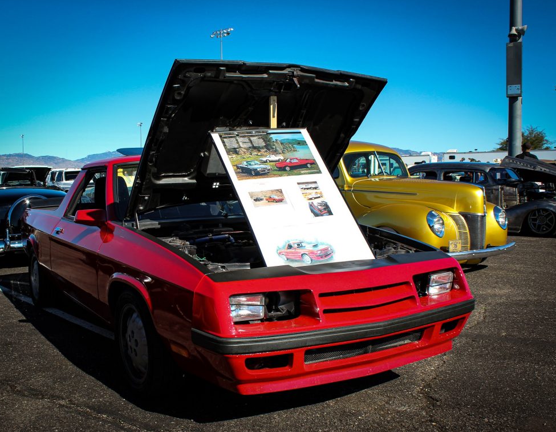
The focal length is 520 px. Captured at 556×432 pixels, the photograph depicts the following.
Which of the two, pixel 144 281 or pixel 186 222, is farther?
pixel 186 222

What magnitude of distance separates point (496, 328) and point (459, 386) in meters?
1.44

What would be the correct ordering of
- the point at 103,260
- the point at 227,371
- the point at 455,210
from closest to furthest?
1. the point at 227,371
2. the point at 103,260
3. the point at 455,210

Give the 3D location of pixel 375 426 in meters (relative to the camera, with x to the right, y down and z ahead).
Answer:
(0.53, 1.13, 2.80)

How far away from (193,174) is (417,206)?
3698mm

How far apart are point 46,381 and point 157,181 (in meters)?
1.56

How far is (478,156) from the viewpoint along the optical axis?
1570 inches

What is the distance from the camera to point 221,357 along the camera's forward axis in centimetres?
253

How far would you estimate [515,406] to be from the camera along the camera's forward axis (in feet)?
9.92

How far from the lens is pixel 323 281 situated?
9.05 ft

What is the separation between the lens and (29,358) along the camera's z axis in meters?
3.97

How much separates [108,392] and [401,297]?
1.95 meters

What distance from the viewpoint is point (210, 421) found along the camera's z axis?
9.49ft

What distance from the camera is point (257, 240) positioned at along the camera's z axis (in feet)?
10.9

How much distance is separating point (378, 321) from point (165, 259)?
1.24m

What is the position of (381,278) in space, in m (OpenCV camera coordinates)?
(0.58, 0.35, 2.90)

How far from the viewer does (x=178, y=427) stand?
2816 mm

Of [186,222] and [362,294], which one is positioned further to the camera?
[186,222]

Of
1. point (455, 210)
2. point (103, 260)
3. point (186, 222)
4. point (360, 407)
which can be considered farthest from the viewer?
point (455, 210)

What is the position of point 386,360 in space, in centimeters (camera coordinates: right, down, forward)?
(61, 81, 290)

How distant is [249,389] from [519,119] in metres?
14.2

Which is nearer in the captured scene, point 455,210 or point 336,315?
point 336,315

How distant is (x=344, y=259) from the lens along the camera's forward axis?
11.1ft
